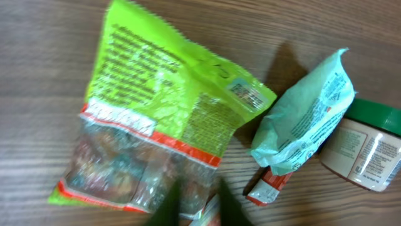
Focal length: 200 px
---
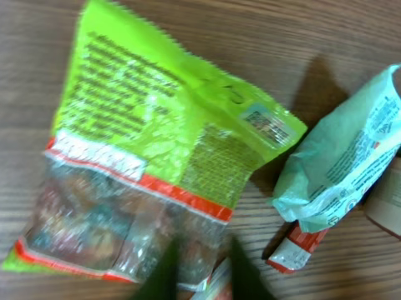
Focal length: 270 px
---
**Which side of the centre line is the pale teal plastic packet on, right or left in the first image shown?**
Right

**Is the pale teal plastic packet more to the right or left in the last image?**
Right

